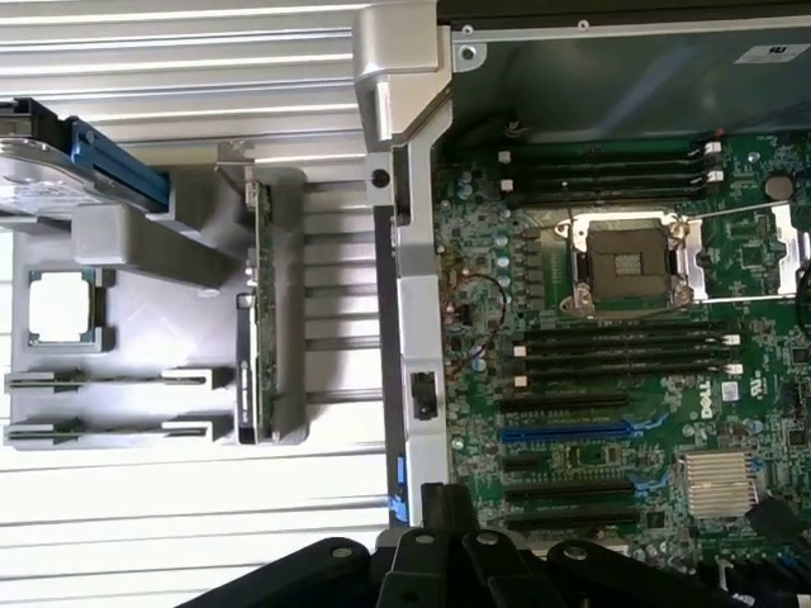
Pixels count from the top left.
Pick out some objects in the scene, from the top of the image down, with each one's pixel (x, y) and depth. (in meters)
- green computer motherboard: [629, 357]; 0.356 m
- silver heatsink: [720, 484]; 0.345 m

